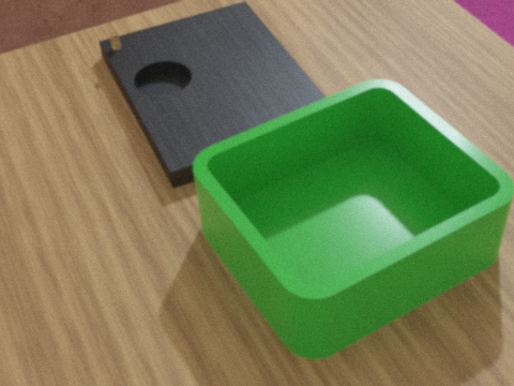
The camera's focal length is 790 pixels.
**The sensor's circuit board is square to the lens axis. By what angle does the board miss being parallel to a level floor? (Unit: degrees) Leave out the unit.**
45

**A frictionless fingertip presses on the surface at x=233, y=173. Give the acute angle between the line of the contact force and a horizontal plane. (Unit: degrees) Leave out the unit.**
0

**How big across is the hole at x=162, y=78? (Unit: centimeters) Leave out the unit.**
3

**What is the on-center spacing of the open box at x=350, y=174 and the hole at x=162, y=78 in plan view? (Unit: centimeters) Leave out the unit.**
14

